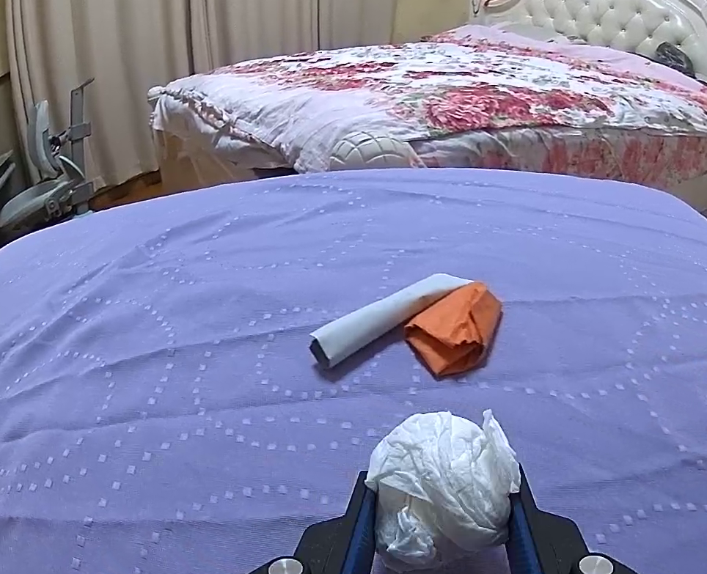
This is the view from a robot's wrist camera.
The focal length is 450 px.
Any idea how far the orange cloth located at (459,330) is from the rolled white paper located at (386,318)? 3.4 cm
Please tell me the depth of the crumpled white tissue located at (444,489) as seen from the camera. 9.2 cm
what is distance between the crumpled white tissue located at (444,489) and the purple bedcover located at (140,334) 19.9 cm
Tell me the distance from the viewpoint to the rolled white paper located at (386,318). 20.4 cm
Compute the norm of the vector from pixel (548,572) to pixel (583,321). 16.7 cm
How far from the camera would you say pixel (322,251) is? 28.3 cm
